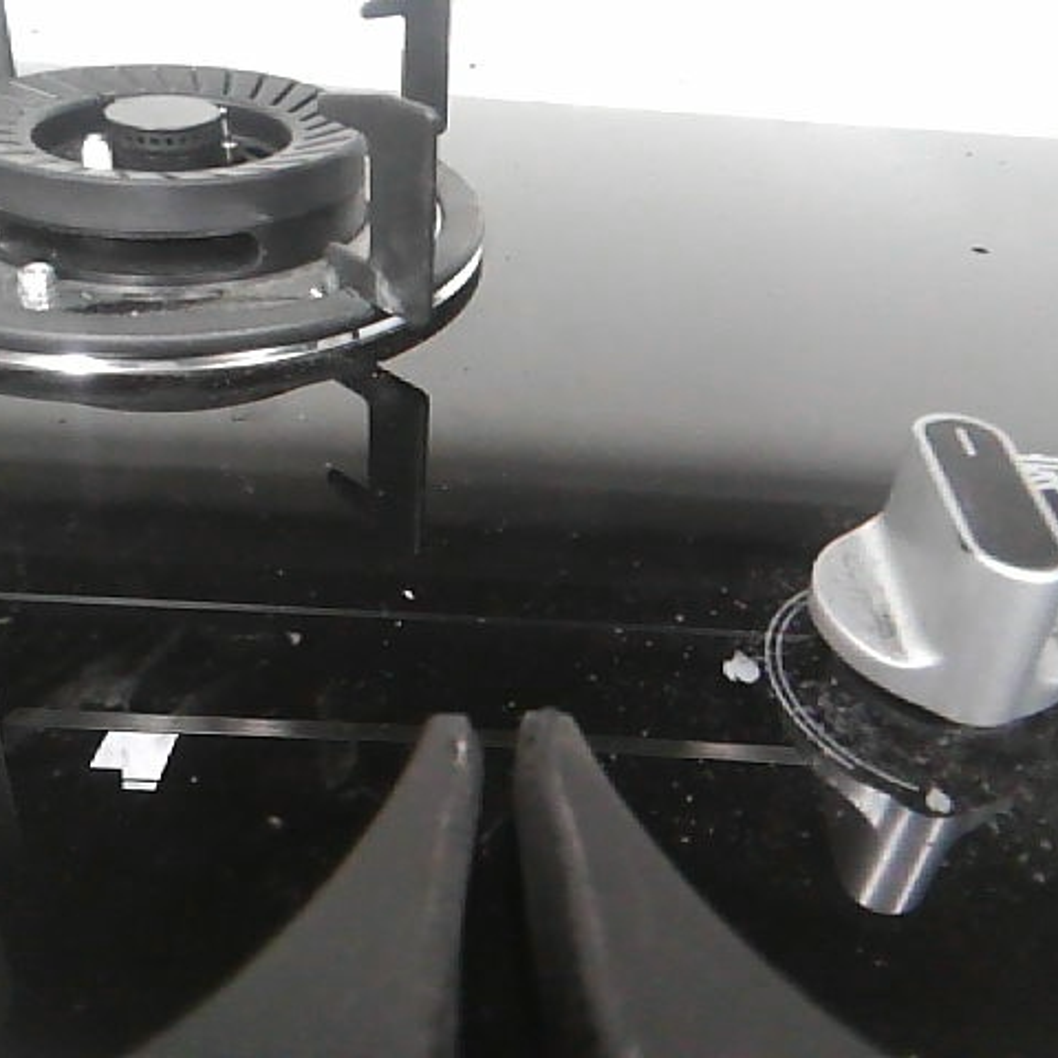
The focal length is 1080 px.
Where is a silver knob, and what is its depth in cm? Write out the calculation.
Location: (940, 600)
Edge pixels: (893, 692), (1038, 494)
Size in the image = √((1038 - 893)² + (692 - 494)²) = 245 px
True size ≈ 3.6 cm
Distance = focal length · true size / size in the image = 1080 · 3.6 / 245 = 15.9 cm
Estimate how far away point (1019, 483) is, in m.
0.165
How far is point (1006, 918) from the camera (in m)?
0.149
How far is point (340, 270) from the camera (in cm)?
27.3
